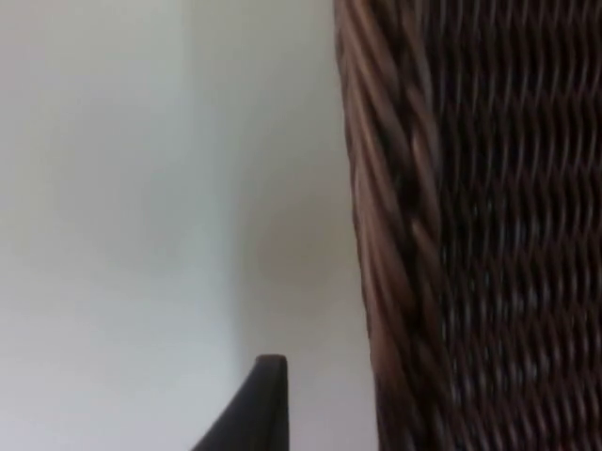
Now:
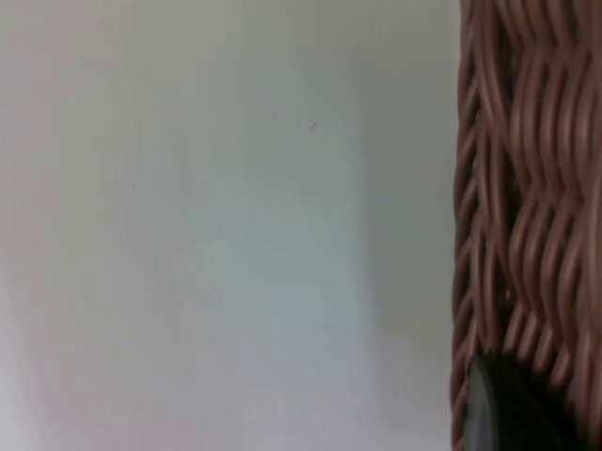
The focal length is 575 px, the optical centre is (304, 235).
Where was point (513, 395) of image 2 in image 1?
on the gripper
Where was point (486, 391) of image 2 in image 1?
on the gripper
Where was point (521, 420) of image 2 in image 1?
on the gripper
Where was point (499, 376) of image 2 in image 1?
on the gripper
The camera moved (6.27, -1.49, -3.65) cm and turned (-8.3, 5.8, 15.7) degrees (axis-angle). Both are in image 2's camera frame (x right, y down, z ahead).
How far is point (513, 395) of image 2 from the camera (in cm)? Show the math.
Match in image 1: it moves with the camera, so can't triangulate
Depth ≈ 12.0 cm
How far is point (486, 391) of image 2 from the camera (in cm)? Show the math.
Match in image 1: it moves with the camera, so can't triangulate
Depth ≈ 12.0 cm
